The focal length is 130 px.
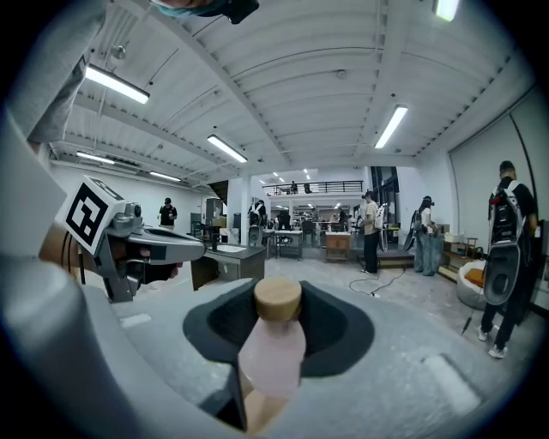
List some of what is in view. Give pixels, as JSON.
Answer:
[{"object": "small container", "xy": [272, 343]}]

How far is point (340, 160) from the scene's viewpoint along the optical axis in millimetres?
3435

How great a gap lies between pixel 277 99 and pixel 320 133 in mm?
1257

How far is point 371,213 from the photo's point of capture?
2.176 m

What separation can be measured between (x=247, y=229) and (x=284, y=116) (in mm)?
3519

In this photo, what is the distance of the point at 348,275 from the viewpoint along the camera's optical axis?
7.646ft

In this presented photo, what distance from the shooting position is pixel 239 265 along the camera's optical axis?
44.61 inches

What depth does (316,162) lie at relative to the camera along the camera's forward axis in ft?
12.025

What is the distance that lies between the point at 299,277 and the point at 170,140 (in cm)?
417.9

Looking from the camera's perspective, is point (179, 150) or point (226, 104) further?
point (179, 150)

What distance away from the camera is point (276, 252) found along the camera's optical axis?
3.902 metres

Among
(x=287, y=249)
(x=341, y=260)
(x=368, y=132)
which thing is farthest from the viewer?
(x=287, y=249)

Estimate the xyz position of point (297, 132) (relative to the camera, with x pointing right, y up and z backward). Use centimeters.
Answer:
(44.7, 180.1, -252.4)

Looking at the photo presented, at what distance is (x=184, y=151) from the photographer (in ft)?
9.881

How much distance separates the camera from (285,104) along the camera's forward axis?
1754mm

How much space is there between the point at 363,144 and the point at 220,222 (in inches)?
214.34

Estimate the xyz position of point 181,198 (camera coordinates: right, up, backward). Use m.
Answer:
(-4.656, 0.801, -5.452)

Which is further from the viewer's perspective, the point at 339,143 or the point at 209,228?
the point at 209,228
